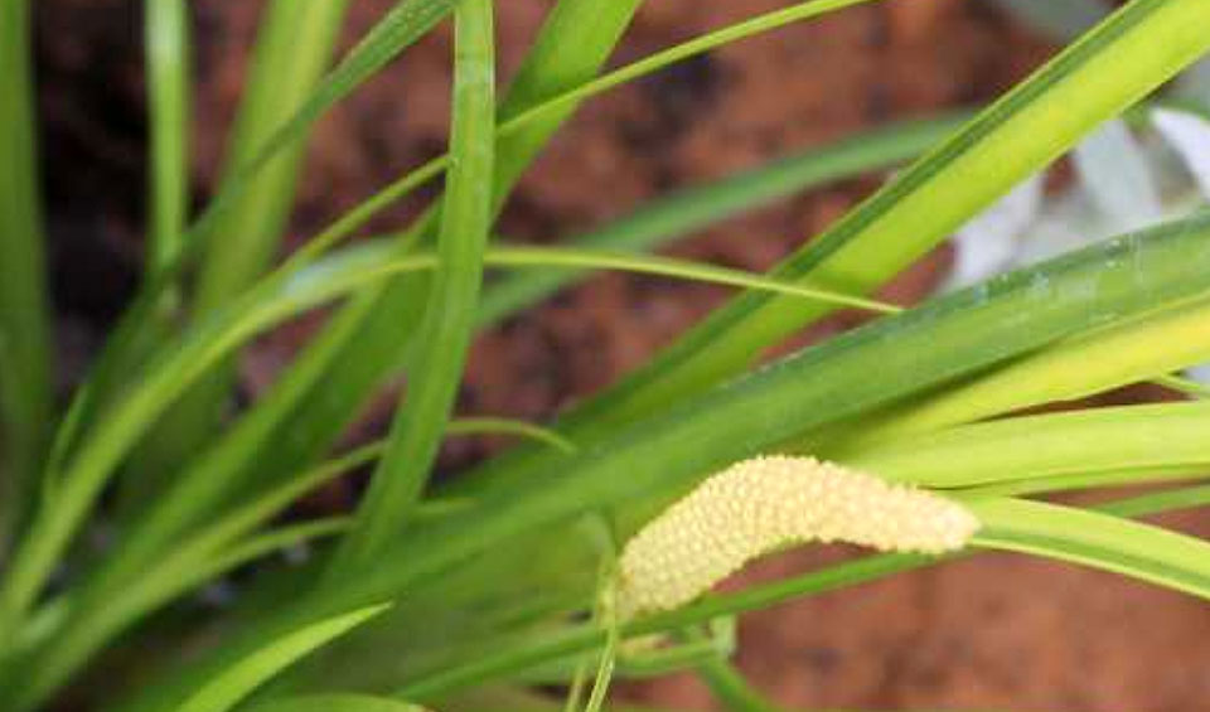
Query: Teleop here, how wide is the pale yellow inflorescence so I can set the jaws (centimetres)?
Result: 1.3
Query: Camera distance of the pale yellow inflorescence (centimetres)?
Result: 37.7
